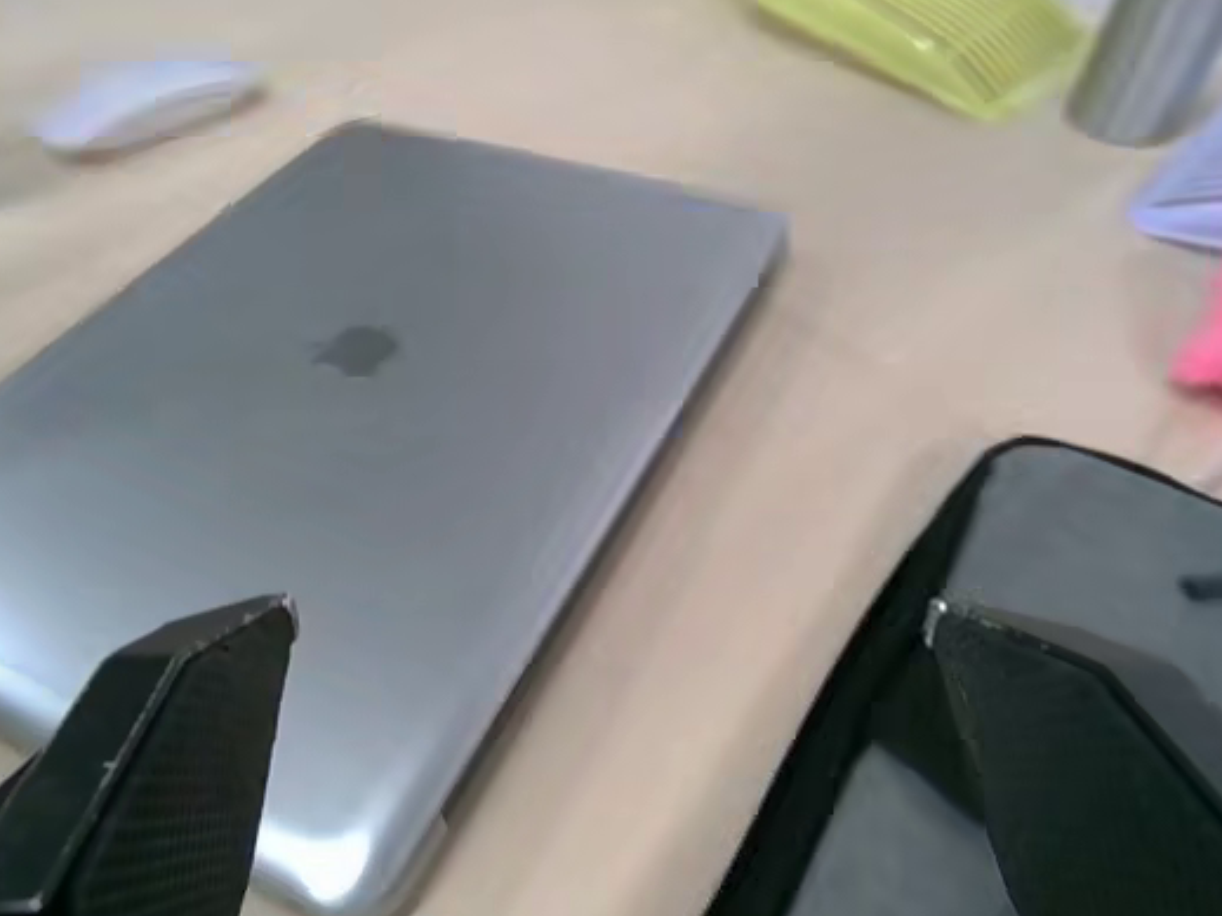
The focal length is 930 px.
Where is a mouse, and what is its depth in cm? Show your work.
Location: (147, 100)
Endpoints: (35, 136), (249, 65)
Apparent size = √((249 − 35)² + (136 − 65)²) = 225 px
True size ≈ 11.2 cm
Distance = focal length × true size / apparent size = 930 × 11.2 / 225 = 46.3 cm
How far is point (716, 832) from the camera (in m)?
0.214
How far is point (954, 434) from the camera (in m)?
0.301
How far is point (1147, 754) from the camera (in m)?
0.068
